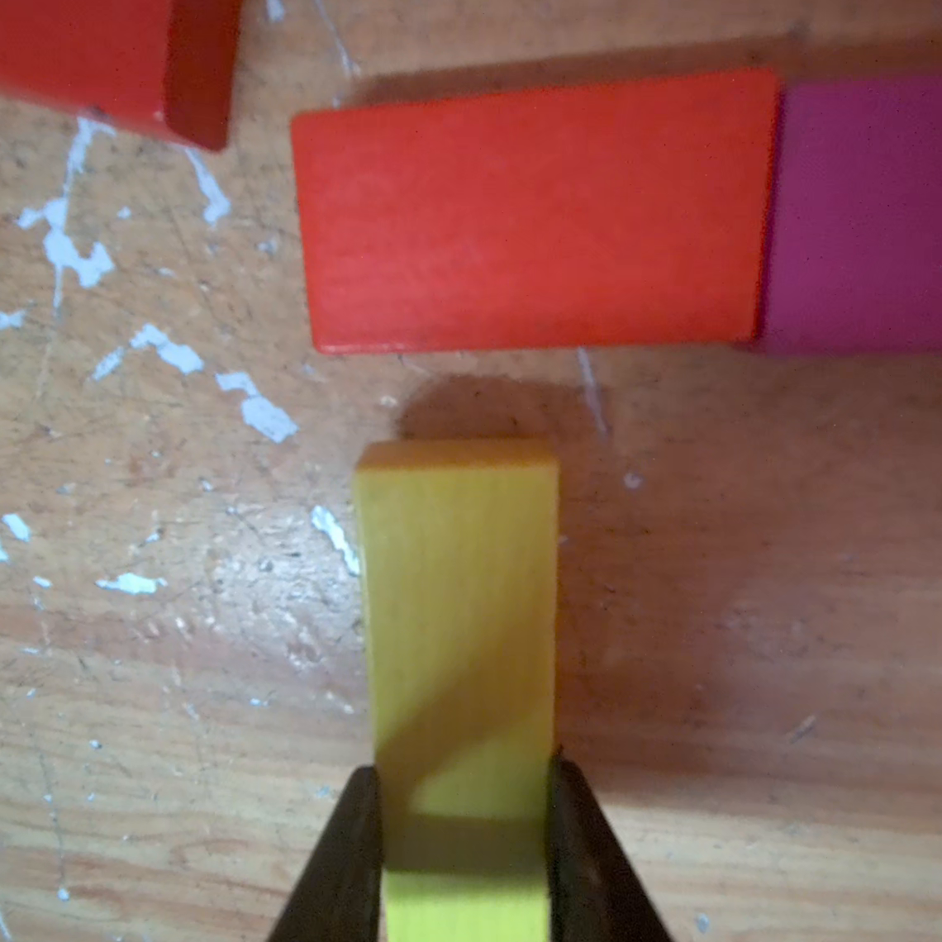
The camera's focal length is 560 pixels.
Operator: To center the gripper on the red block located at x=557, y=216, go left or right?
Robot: Right, I think.
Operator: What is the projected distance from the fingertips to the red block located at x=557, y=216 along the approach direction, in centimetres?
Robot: Estimated 1.3 cm.
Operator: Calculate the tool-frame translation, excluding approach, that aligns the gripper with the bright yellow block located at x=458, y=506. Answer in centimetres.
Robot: Shift 0.2 cm to the left and 5.0 cm up.
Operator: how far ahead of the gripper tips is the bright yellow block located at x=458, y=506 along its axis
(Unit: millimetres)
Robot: I'd say 6 mm.
